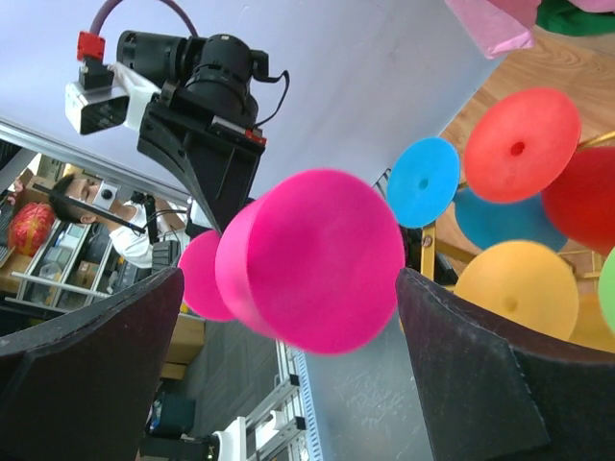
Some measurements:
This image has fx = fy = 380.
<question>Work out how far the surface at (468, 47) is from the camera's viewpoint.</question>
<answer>approximately 78.5 centimeters</answer>
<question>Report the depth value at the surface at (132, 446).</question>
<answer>approximately 10.6 centimeters</answer>
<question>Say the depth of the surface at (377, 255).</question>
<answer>approximately 18.2 centimeters</answer>
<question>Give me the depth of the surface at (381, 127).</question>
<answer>approximately 87.2 centimeters</answer>
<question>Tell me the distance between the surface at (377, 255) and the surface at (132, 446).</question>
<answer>approximately 12.4 centimeters</answer>
